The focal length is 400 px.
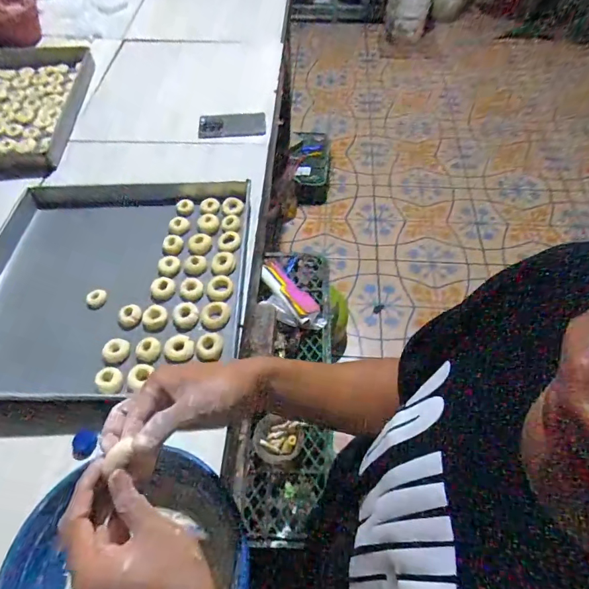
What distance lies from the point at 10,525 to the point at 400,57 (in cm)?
286.9

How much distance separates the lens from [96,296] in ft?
2.297

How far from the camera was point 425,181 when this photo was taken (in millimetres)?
2275

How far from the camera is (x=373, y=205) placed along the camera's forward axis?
2084 millimetres

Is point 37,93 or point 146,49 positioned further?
point 146,49

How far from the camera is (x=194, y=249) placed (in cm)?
75.4

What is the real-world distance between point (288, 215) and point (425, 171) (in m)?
0.945

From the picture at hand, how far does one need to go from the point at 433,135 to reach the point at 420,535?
263.1 cm

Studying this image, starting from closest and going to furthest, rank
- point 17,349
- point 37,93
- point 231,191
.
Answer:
1. point 17,349
2. point 231,191
3. point 37,93

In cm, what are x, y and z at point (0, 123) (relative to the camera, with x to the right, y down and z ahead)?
(-72.3, -42.1, 98.3)

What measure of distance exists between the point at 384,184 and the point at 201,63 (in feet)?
4.203

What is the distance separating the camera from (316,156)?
2.038m

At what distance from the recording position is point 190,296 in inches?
27.51

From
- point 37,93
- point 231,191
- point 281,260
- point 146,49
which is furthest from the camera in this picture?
point 146,49

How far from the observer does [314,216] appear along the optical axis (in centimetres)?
198.3

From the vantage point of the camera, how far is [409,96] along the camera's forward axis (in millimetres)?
2559

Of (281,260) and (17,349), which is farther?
(281,260)

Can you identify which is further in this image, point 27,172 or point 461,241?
point 461,241

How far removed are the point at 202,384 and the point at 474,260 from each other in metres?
1.809

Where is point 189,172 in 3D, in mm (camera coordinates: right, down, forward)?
(-268, -312, 1021)

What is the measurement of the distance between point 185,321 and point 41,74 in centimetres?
92.8

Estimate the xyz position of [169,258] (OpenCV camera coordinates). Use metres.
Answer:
(-0.229, -0.066, 0.731)

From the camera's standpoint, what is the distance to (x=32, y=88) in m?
1.068
